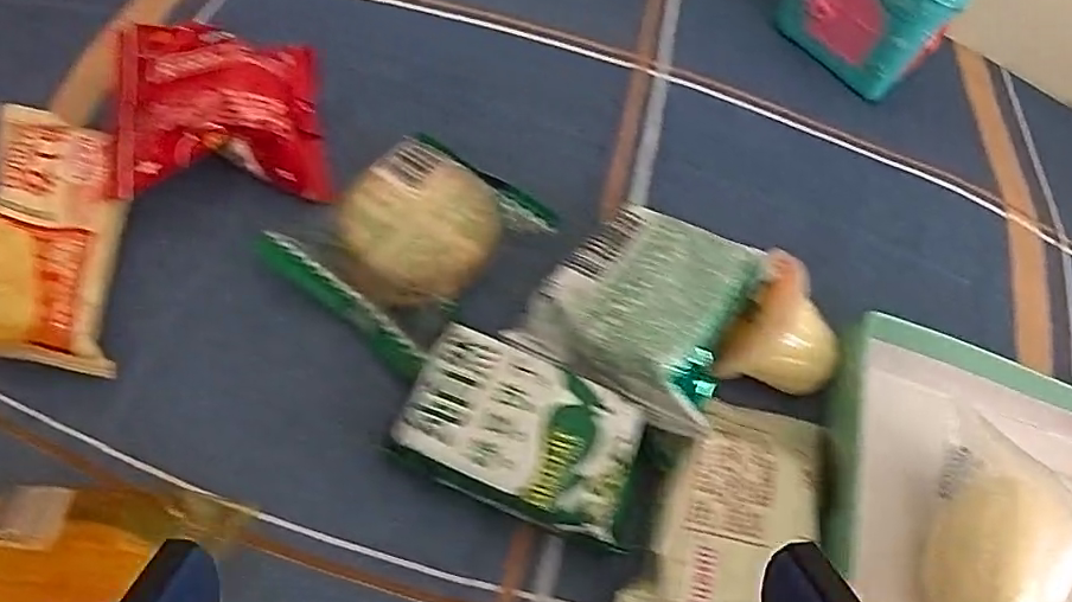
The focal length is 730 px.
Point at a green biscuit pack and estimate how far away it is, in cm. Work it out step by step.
Location: (498, 422)
Endpoints: (415, 385), (632, 481)
Size in pixels = √((632 − 415)² + (481 − 385)²) = 237 px
Actual size ≈ 6.5 cm
Depth = focal length × actual size ÷ size in pixels = 730 × 6.5 ÷ 237 = 20.0 cm
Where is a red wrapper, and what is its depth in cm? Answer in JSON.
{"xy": [195, 90], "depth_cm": 21.4}
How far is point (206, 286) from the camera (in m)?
0.229
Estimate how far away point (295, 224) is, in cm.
24.3
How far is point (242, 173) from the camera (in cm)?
25.0
